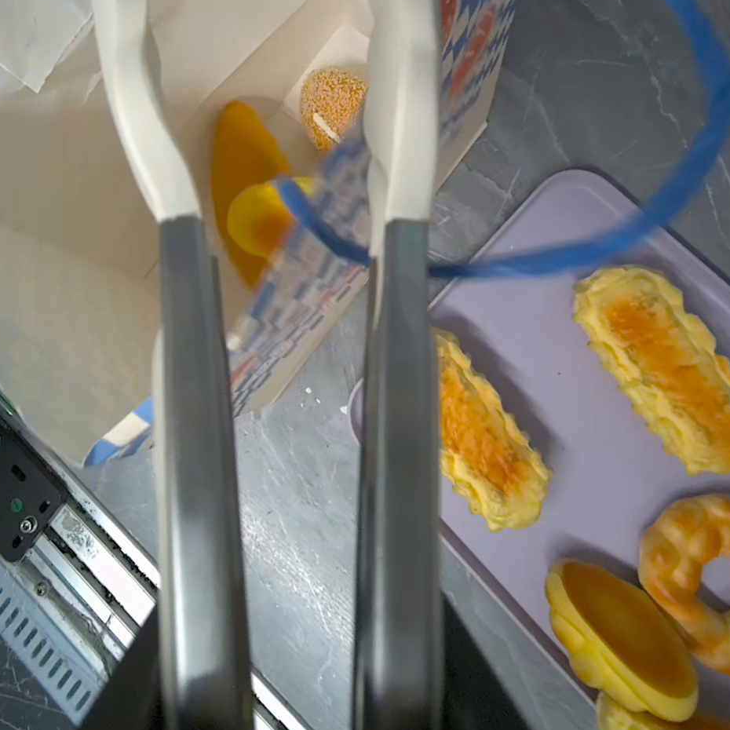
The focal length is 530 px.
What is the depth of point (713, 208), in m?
0.403
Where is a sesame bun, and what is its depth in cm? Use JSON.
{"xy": [333, 98], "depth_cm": 37.8}
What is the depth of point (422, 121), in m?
0.075
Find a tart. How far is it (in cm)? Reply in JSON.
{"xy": [623, 640], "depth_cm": 32.7}
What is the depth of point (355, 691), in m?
0.060
